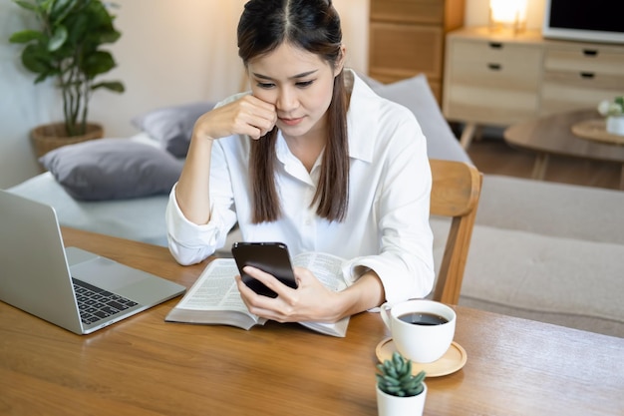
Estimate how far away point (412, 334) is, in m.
1.165
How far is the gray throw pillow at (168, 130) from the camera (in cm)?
361.3
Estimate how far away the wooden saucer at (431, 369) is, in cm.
118.6
